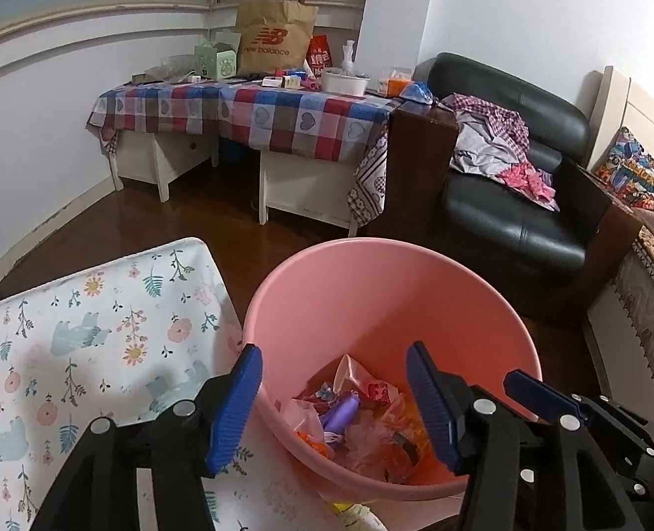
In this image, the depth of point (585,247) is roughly 719 mm.
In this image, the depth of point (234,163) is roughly 1603 mm.
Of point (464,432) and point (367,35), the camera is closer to point (464,432).
